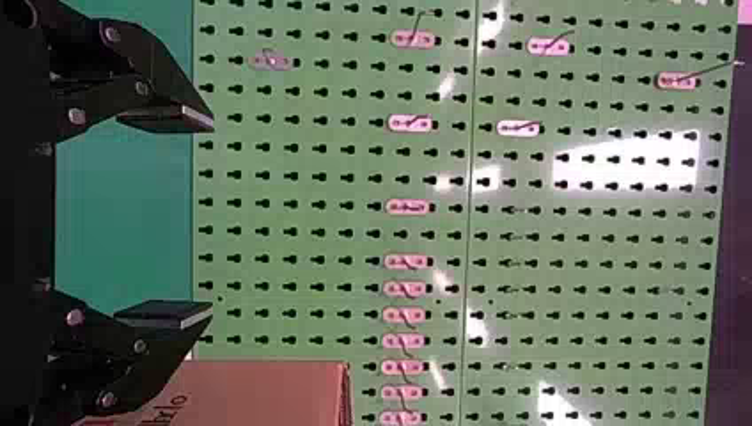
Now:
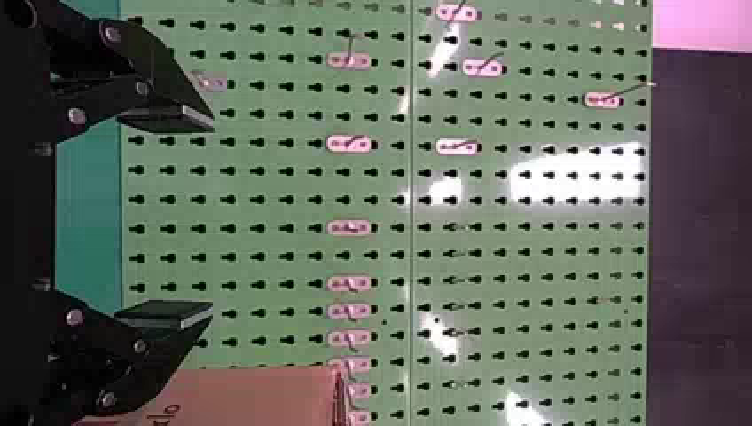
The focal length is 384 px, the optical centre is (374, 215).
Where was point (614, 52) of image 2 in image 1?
[694, 29]
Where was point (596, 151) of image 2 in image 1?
[667, 135]
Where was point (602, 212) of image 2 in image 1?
[669, 199]
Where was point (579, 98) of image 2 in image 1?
[651, 79]
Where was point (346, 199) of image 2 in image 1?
[405, 178]
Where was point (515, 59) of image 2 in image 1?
[583, 37]
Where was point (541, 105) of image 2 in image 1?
[610, 86]
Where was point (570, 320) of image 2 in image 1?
[628, 309]
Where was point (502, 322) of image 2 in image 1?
[557, 307]
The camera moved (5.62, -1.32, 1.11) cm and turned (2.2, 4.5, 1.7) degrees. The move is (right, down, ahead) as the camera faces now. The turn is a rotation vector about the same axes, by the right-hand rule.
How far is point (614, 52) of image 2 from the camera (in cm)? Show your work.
In image 1: (694, 29)
Lens distortion: small
With the camera's turn undone = (694, 29) rotated by (-2.2, -4.5, -1.7) degrees = (636, 49)
Parallax in x = 636 - 614 = 22 px
Pixels from centre = 636 - 374 = 262 px
Depth = (focal length * move right - pixels from centre * move ahead) / parallax = (384 * 5.62 - 262 * 1.11) / 22 = (2158.08 - 290.82) / 22 = 1867.26 / 22 = 84.9 cm
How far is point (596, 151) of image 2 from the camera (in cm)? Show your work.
In image 1: (667, 135)
Lens distortion: small
With the camera's turn undone = (667, 135) rotated by (-2.2, -4.5, -1.7) degrees = (618, 146)
Parallax in x = 618 - 596 = 22 px
Pixels from centre = 618 - 374 = 244 px
Depth = (focal length * move right - pixels from centre * move ahead) / parallax = (384 * 5.62 - 244 * 1.11) / 22 = (2158.08 - 270.84) / 22 = 1887.24 / 22 = 85.8 cm
